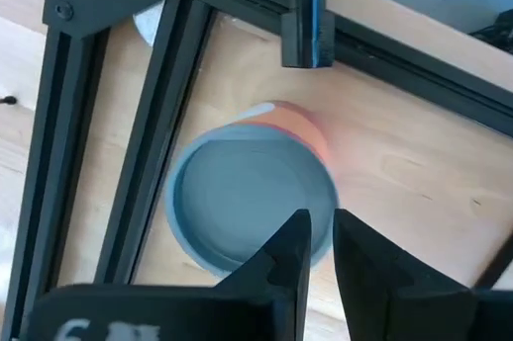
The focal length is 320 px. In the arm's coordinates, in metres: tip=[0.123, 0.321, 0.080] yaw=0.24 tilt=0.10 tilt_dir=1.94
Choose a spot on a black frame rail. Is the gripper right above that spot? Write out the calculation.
Black frame rail: at (79, 15)
Where the gripper would land: (309, 164)
Gap right in the picture ≈ -0.113 m
Gap up in the picture ≈ 0.079 m
Picture right, in the arm's axes = (cos(yaw), sin(yaw)) = (cos(0.24), sin(0.24)) = (0.971, 0.238)
Picture up, in the arm's axes = (-sin(yaw), cos(yaw)) = (-0.238, 0.971)
Move = gap right × picture right + gap up × picture up = -0.113 × (0.971, 0.238) + 0.079 × (-0.238, 0.971) = (-0.129, 0.050) m
Goal = tip + move = (0.123, 0.321) + (-0.129, 0.050) = (-0.006, 0.371) m
Distance to move = √((-0.129)² + 0.050²) = 0.138 m
Lined up (within 0.02 m)? 0.138 ≥ 0.02, so no
